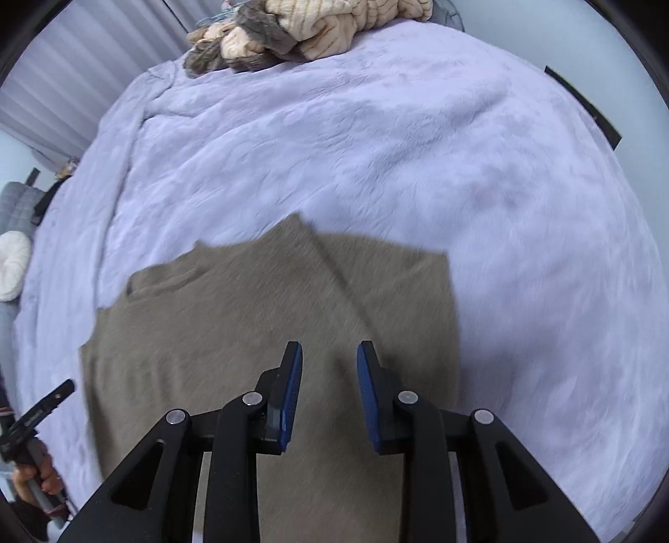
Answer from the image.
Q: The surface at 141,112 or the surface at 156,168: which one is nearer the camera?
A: surface at 156,168
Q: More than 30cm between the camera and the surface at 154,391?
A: nope
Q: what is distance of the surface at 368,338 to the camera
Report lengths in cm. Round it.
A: 17
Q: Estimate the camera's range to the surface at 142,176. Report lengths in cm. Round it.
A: 33
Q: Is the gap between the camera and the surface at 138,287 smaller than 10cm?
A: nope
